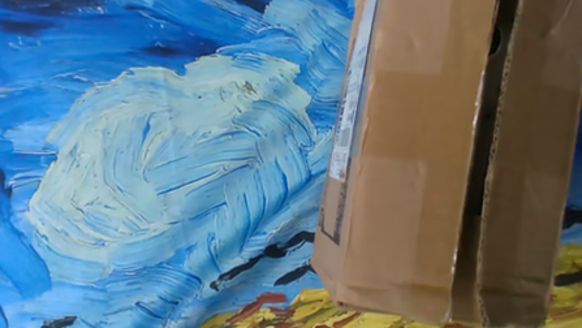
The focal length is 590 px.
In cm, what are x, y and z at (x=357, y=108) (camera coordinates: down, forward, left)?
(-3.2, 33.5, -4.0)

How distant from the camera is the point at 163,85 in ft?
1.446

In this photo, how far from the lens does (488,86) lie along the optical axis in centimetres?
29.6

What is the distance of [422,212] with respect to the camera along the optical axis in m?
0.298

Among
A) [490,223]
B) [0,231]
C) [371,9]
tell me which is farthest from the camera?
[0,231]

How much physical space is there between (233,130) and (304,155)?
5.7cm

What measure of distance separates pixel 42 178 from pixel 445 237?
30.2cm

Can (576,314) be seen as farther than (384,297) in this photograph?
Yes

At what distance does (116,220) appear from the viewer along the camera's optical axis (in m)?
0.437

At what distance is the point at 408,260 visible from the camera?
297 mm

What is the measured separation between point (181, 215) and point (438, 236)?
0.696 feet

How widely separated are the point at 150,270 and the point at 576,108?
30.7 centimetres

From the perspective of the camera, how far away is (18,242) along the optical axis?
1.425ft

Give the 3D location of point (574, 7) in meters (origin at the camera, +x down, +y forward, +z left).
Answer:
(-0.081, 0.300, -0.147)

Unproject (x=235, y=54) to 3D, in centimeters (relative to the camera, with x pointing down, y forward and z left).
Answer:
(-8.4, 44.3, 4.1)

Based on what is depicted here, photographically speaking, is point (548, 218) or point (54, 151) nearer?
point (548, 218)

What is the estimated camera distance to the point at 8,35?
1.428ft

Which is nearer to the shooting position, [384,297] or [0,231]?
[384,297]

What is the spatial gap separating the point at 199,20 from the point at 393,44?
19.0 cm

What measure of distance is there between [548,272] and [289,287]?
19.8 centimetres

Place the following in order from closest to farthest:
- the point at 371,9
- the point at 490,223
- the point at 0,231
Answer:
1. the point at 490,223
2. the point at 371,9
3. the point at 0,231

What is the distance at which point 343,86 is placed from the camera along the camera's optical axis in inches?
17.38

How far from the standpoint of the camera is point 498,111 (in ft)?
0.951
